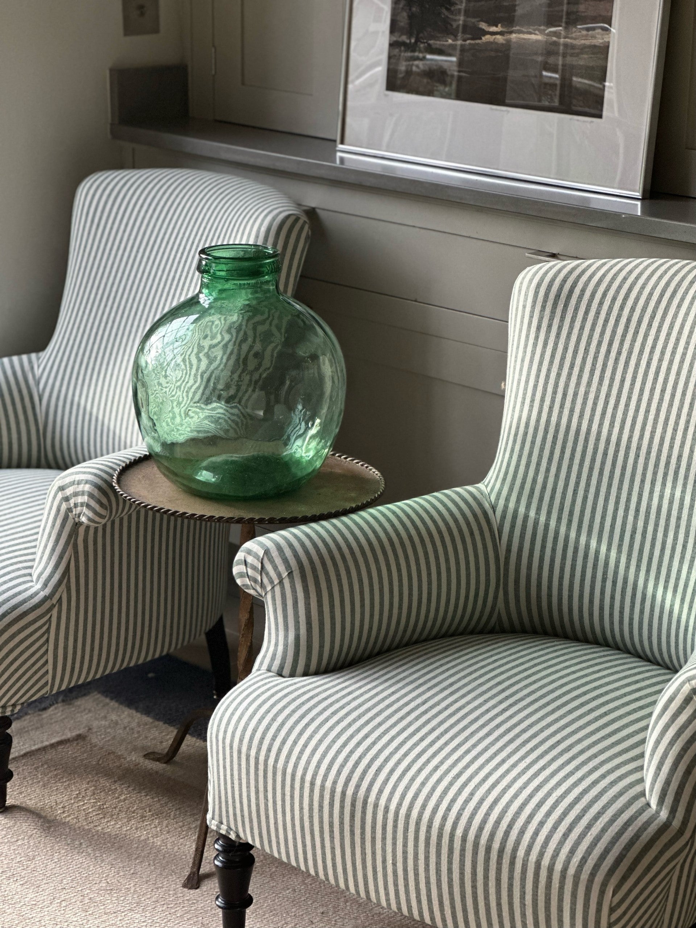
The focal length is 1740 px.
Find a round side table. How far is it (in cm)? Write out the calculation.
Location: (251, 513)
Edge pixels: (184, 884), (332, 454)
Size in pixels = √((332 − 184)² + (884 − 454)²) = 455 px
Actual size ≈ 65.3 cm
Depth = focal length × actual size / size in pixels = 1740 × 65.3 / 455 = 249.7 cm
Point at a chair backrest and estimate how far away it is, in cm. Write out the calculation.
Location: (141, 289)
Edge pixels: (46, 464), (222, 174)
Size in pixels = √((222 − 46)² + (464 − 174)²) = 339 px
Actual size ≈ 59.6 cm
Depth = focal length × actual size / size in pixels = 1740 × 59.6 / 339 = 305.9 cm
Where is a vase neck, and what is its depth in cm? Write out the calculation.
Location: (237, 268)
Edge pixels: (199, 272), (280, 265)
Size in pixels = √((280 − 199)² + (272 − 265)²) = 81 px
Actual size ≈ 11.5 cm
Depth = focal length × actual size / size in pixels = 1740 × 11.5 / 81 = 247.0 cm
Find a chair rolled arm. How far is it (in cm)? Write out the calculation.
Location: (373, 580)
Edge pixels: (265, 612), (497, 545)
Size in pixels = √((497 − 265)² + (612 − 545)²) = 241 px
Actual size ≈ 33.0 cm
Depth = focal length × actual size / size in pixels = 1740 × 33.0 / 241 = 238.3 cm
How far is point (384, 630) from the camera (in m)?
2.379
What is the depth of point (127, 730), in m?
3.011
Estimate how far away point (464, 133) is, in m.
2.926
